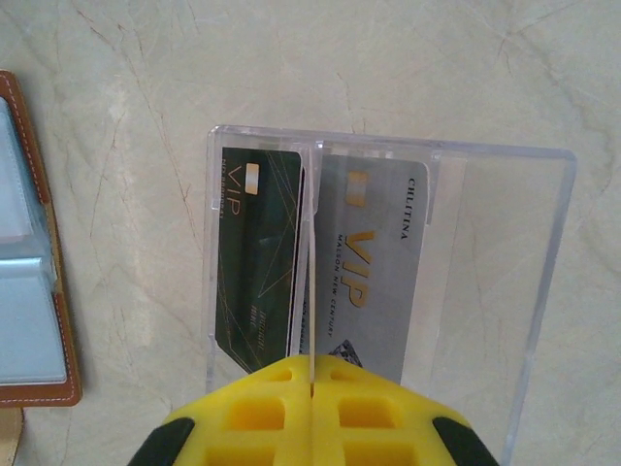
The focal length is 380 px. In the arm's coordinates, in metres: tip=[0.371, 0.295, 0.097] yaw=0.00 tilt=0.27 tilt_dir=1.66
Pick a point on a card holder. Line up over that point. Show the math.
Card holder: pixel (40, 376)
Spot straight below the gripper: (314, 319)
Error right in the picture ≈ -0.137 m
Error up in the picture ≈ -0.050 m
Picture right, in the arm's axes = (cos(yaw), sin(yaw)) = (cos(0.00), sin(0.00)) = (1.000, 0.000)
Picture up, in the arm's axes = (-sin(yaw), cos(yaw)) = (0.000, 1.000)
Move = error right * picture right + error up * picture up = -0.137 * (1.000, 0.000) + (-0.050) * (0.000, 1.000) = (-0.137, -0.050) m
New position = tip + move = (0.371, 0.295) + (-0.137, -0.050) = (0.234, 0.245) m
Length of the move = sqrt((-0.137)^2 + (-0.050)^2) = 0.146 m
Already lined up (within 0.02 m)? 0.146 >= 0.02, so no
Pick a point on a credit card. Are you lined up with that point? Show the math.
Credit card: pixel (374, 199)
Spot straight below the gripper: (314, 319)
Error right in the picture ≈ 0.018 m
Error up in the picture ≈ 0.041 m
Picture right, in the arm's axes = (cos(yaw), sin(yaw)) = (cos(0.00), sin(0.00)) = (1.000, 0.000)
Picture up, in the arm's axes = (-sin(yaw), cos(yaw)) = (0.000, 1.000)
Move = error right * picture right + error up * picture up = 0.018 * (1.000, 0.000) + 0.041 * (0.000, 1.000) = (0.018, 0.041) m
New position = tip + move = (0.371, 0.295) + (0.018, 0.041) = (0.389, 0.336) m
Length of the move = sqrt(0.018^2 + 0.041^2) = 0.045 m
Lined up (within 0.02 m)? 0.045 >= 0.02, so no
